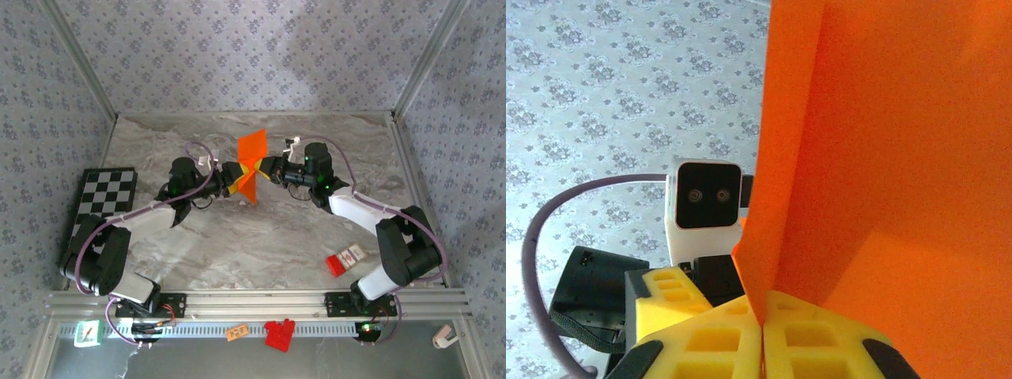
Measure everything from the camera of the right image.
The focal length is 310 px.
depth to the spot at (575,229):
61 cm
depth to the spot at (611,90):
61 cm
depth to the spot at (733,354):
6 cm
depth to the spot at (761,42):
68 cm
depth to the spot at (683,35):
64 cm
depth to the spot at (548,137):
59 cm
